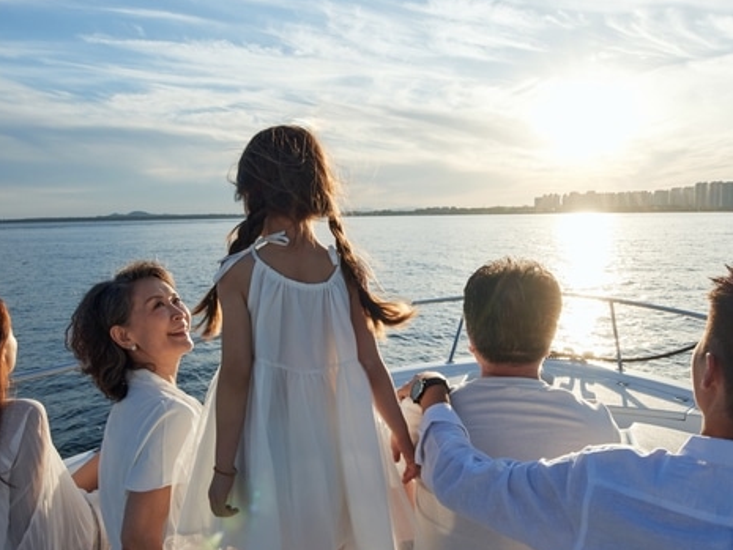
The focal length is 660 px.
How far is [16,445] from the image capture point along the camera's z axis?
2.04m

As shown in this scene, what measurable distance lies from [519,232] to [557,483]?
74.7 meters

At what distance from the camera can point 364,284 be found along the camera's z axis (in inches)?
70.4

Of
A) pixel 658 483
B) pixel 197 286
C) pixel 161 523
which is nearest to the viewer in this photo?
pixel 658 483

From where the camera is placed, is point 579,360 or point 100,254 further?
point 100,254

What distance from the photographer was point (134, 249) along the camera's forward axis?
50.7 m

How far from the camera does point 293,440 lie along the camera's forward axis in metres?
1.68

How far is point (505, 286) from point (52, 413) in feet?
34.5

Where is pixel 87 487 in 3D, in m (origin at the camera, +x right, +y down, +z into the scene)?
(-1.14, 0.89, 2.79)

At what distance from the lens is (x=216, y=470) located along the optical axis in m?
1.65

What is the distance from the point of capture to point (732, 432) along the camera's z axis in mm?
983

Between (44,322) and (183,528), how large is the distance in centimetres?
1745

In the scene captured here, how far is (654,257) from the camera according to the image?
35552 mm

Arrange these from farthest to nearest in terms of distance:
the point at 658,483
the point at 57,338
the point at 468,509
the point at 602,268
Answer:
the point at 602,268 > the point at 57,338 > the point at 468,509 > the point at 658,483

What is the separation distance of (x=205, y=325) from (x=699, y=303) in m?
19.9

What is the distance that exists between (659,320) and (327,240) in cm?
1558

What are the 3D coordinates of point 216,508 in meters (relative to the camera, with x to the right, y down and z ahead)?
(-0.37, 0.59, 1.65)

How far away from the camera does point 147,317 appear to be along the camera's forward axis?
86.5 inches

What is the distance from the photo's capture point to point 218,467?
1.65 metres

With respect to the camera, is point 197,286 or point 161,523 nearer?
point 161,523

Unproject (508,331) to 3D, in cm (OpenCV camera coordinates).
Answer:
(33, 13, 149)

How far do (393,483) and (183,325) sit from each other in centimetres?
91

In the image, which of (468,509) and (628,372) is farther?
(628,372)
